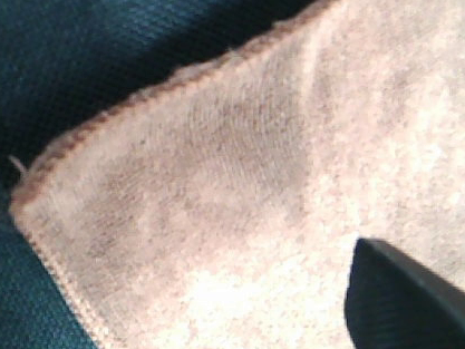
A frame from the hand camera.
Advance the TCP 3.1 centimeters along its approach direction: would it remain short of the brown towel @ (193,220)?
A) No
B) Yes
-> A
